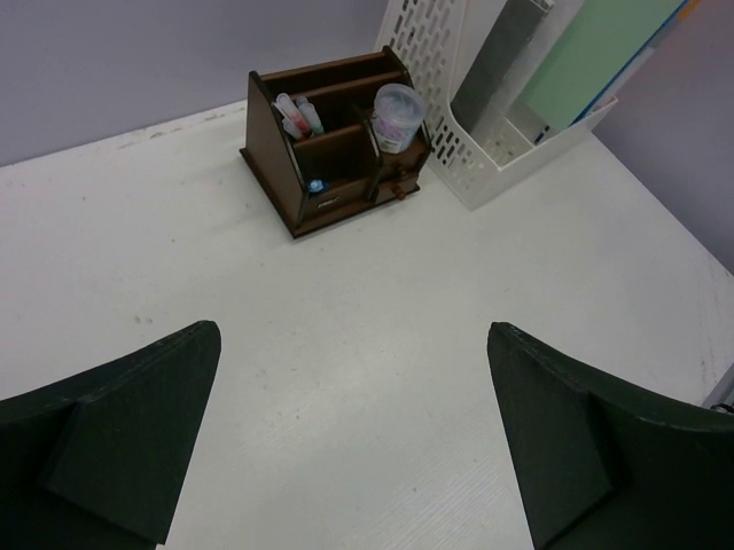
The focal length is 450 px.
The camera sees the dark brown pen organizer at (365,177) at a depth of 54.0 cm.
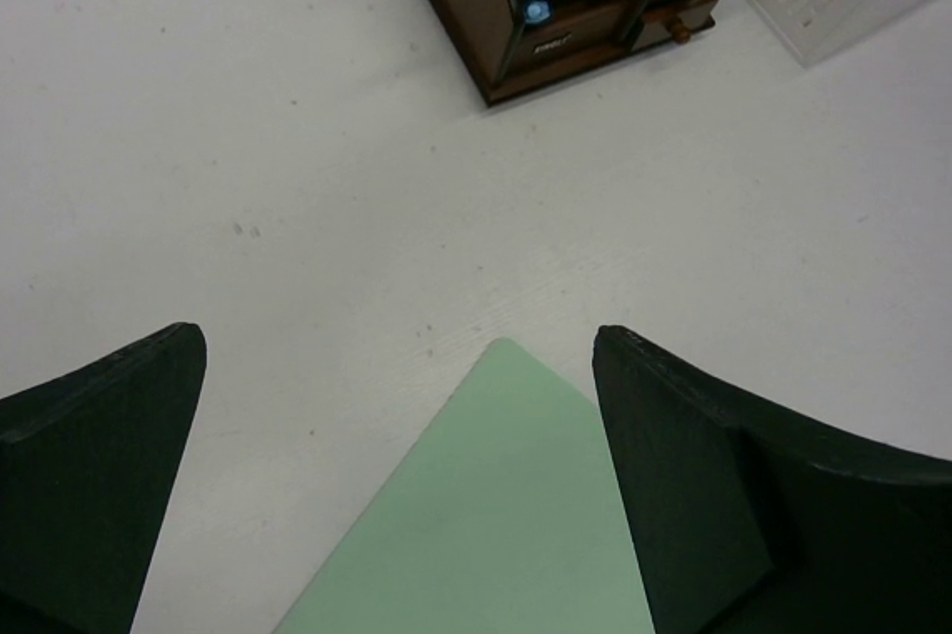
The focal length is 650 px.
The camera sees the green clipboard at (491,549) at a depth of 37.2 cm.
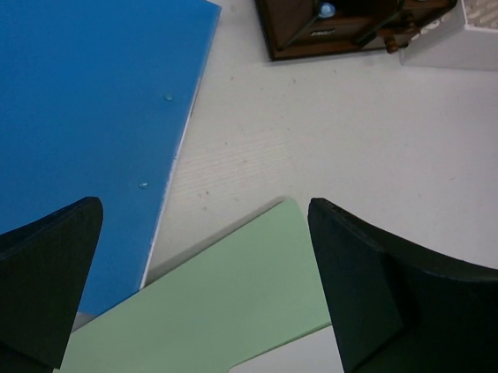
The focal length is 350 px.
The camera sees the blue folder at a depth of 31.3 cm.
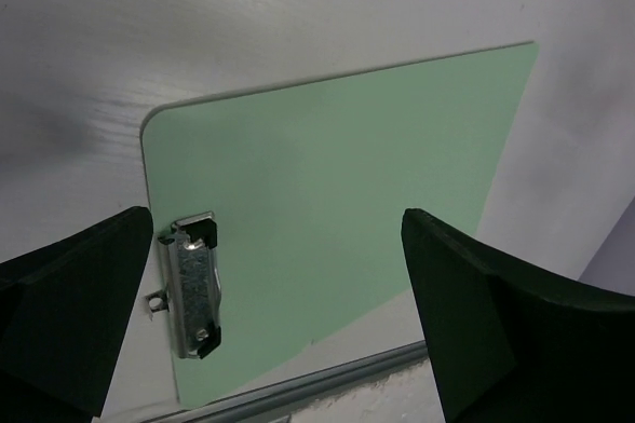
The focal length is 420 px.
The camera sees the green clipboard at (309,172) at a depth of 24.4 cm.
